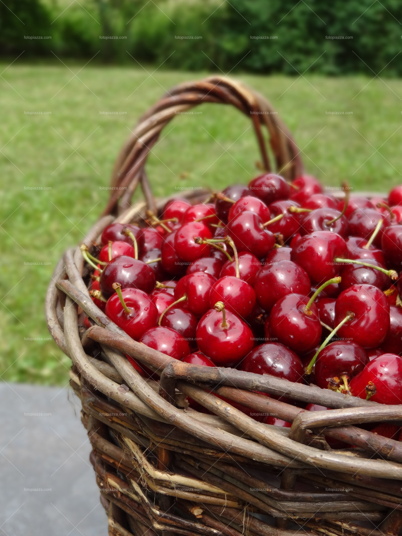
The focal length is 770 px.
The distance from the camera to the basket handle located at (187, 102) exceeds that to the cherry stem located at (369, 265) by 85 millimeters.
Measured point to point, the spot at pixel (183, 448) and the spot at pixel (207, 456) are 9 millimeters apart.
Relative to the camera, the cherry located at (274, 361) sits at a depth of 285 millimeters.
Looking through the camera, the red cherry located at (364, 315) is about 298 millimeters away.
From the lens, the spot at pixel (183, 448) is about 271 millimeters away.
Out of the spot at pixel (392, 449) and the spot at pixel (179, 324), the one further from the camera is the spot at pixel (179, 324).
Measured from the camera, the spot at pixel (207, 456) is 268 millimeters away.
